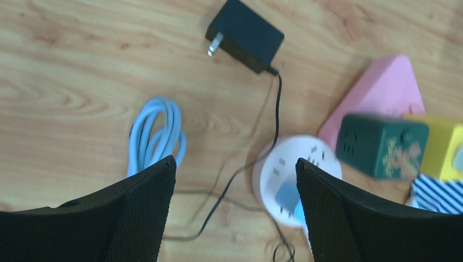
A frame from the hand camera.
In a swap of the black plug adapter at x=240, y=33 and the pink block at x=385, y=94, is the pink block at x=385, y=94's trip across the image toward the right or left?
left
Seen from the camera, does reaching the black plug adapter at x=240, y=33 from its right put the hand between the pink block at x=385, y=94 and the black plug adapter at x=240, y=33?
yes
